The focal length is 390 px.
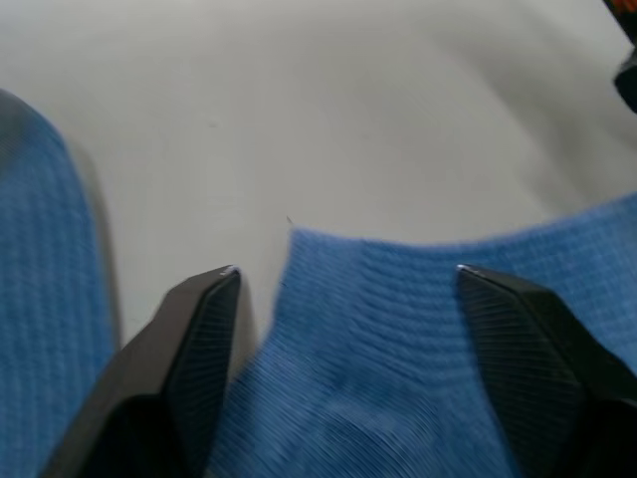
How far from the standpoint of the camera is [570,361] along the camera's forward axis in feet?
0.200

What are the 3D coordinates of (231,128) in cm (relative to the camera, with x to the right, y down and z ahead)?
(-3.0, -3.7, 13.4)

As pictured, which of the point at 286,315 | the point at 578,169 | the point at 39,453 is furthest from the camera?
the point at 578,169

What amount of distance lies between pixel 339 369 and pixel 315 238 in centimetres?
3.6

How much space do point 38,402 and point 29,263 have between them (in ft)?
0.112

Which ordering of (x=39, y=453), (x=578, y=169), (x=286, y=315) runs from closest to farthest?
(x=39, y=453)
(x=286, y=315)
(x=578, y=169)

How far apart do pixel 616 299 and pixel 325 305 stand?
0.078 metres

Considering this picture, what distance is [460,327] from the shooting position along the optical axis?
0.095 metres

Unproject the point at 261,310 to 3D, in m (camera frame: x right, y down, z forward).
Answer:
(-0.014, 0.018, 0.096)

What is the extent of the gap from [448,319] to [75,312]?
0.089 meters

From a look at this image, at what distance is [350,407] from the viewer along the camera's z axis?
8.7cm

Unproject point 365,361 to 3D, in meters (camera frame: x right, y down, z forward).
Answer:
(0.011, 0.029, 0.091)

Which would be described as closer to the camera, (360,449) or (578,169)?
(360,449)

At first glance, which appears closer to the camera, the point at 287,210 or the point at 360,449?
the point at 360,449

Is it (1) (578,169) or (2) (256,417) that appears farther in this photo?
(1) (578,169)

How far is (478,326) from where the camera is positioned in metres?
0.090

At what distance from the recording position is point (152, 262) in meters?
0.101

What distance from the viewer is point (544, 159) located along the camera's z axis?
0.138 m

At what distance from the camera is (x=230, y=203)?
0.115 meters

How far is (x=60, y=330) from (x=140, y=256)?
0.025 m

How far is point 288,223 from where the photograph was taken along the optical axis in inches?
4.37

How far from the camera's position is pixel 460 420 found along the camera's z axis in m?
0.084
